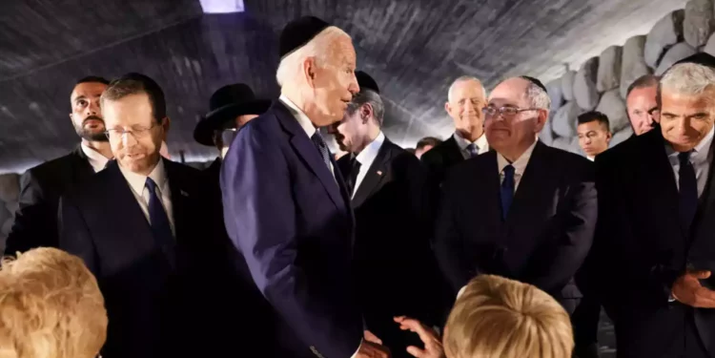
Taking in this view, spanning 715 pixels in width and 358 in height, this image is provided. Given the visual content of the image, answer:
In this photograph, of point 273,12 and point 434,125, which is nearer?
point 273,12

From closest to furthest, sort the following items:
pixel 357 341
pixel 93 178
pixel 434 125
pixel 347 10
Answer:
pixel 357 341 → pixel 93 178 → pixel 347 10 → pixel 434 125

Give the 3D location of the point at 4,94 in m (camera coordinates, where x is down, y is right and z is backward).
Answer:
(-0.71, -2.97, -4.90)

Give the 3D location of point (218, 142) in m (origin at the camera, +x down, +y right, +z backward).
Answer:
(-0.15, -0.58, -2.45)

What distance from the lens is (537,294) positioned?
0.96m

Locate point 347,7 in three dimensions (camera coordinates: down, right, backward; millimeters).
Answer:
(-1335, -78, -4527)

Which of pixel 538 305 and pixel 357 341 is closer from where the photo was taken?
pixel 538 305

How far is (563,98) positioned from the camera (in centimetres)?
528

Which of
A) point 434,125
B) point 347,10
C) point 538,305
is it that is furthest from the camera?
point 434,125

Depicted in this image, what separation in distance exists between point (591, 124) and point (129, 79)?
277 cm

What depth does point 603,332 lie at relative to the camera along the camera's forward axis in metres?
3.75

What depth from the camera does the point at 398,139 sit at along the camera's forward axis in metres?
6.78

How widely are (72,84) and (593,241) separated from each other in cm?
471

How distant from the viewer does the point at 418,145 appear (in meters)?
4.31

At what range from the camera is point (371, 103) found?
7.41ft

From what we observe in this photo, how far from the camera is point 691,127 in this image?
5.39 ft

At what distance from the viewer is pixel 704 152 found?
169 cm

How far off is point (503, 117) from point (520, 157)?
0.14 metres

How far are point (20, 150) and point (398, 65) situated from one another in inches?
136

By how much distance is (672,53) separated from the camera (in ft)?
11.8

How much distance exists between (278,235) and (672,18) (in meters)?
3.33

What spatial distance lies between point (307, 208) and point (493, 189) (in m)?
0.74
